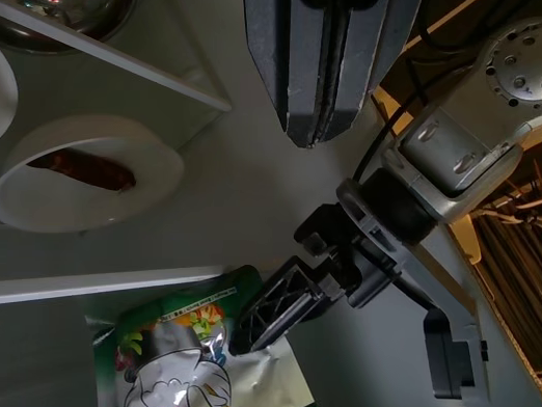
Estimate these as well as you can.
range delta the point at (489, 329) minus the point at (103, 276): 10.5 centimeters
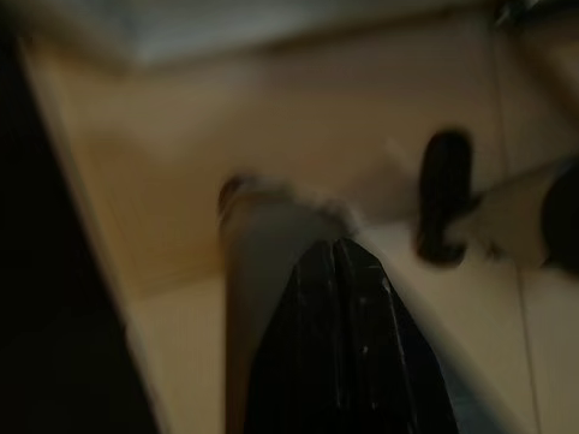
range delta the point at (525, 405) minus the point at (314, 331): 64.4 centimeters
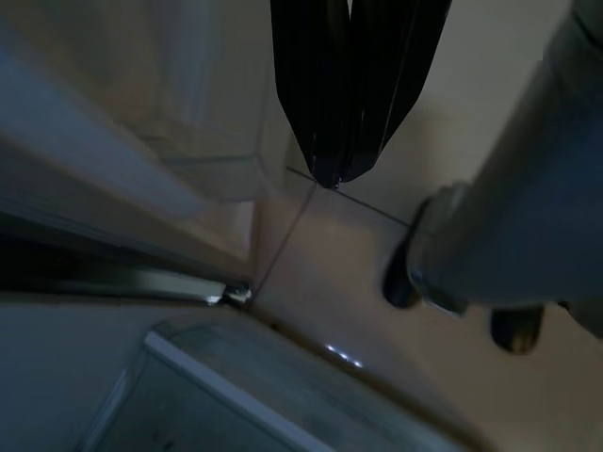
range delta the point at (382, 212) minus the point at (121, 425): 31.2 centimeters
